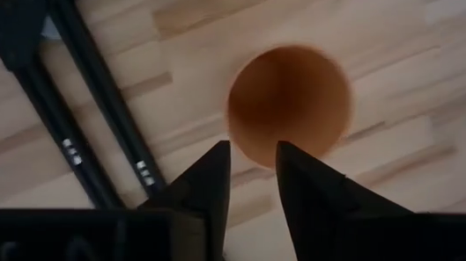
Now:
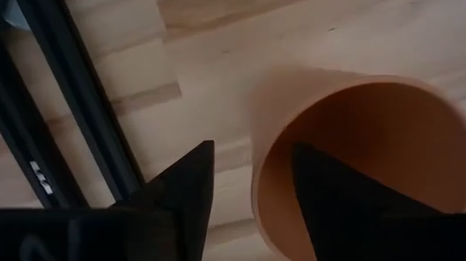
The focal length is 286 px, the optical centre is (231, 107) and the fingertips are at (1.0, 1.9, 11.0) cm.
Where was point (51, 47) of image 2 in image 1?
[77, 51]
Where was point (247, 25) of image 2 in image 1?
[219, 25]
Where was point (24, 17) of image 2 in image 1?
[57, 30]
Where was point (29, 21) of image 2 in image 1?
[61, 33]
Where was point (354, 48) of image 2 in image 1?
[298, 35]
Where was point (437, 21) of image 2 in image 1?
[354, 13]
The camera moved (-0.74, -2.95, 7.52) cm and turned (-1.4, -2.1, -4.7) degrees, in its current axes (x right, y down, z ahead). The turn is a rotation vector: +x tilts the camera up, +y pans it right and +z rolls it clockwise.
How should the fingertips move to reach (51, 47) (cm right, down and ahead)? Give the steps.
Match in image 1: (77, 51)
Lens distortion: small
Corrected for the turn = (77, 51) rotated by (1.4, 2.1, 4.7) degrees = (95, 33)
Parallax in x = 95 - 51 = 44 px
Pixels from centre = 95 - 231 = -136 px
Depth = (focal length * move right - pixels from centre * move ahead) / parallax = (286 * (-0.74) - (-136) * 7.52) / 44 = (-211.64 - (-1022.72)) / 44 = 811.08 / 44 = 18.4 cm
Right of the camera = (x - centre x) * depth / focal length = (51 - 231) * 18.4 / 286 = -11.6 cm
Down from the camera = (y - centre y) * depth / focal length = (47 - 107) * 18.4 / 286 = -3.9 cm
From the fingertips = (right, down, depth) - fingertips = (-11.6, -3.9, 18.4) - (1.0, 1.9, 11.0) = (-12.6, -5.8, 7.4) cm
Would closing now pinch that exact spot? no
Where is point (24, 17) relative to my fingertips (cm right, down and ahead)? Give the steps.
Match in image 1: (57, 30)
Lens distortion: small
Corrected for the turn = (57, 30) rotated by (1.4, 2.1, 4.7) degrees = (77, 11)
Parallax in x = 77 - 24 = 53 px
Pixels from centre = 77 - 231 = -154 px
Depth = (focal length * move right - pixels from centre * move ahead) / parallax = (286 * (-0.74) - (-154) * 7.52) / 53 = (-211.64 - (-1158.08)) / 53 = 946.44 / 53 = 17.9 cm
Right of the camera ≈ -13.1 cm
Down from the camera ≈ -5.8 cm
From the fingertips = (right, down, depth) - fingertips = (-13.1, -5.8, 17.9) - (1.0, 1.9, 11.0) = (-14.1, -7.7, 6.9) cm
Would closing now pinch that exact spot? no
